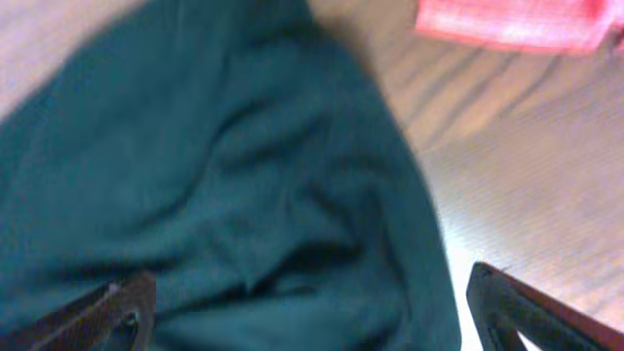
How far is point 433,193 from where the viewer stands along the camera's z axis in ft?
0.776

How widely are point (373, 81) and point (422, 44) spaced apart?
0.039m

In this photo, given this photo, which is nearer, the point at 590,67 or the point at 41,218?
the point at 590,67

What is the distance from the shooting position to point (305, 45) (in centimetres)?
22.1

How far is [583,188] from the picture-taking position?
8.70 inches

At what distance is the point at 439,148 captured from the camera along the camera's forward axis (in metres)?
0.227

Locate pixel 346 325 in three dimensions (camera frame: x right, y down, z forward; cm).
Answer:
(3.3, 13.1, 27.4)

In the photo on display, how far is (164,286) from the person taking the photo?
0.292 m

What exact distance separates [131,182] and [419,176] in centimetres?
23.7

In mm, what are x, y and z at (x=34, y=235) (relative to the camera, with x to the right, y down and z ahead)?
(-261, 59, 298)

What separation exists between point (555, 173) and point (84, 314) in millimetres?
272

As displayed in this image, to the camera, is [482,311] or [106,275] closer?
[482,311]

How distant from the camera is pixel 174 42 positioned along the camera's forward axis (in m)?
0.232

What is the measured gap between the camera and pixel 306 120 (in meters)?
0.235

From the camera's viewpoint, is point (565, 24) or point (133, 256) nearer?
point (565, 24)

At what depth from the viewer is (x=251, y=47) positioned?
8.90 inches

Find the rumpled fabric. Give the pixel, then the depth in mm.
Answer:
(195, 175), 259 mm

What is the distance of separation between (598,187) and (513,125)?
0.248ft
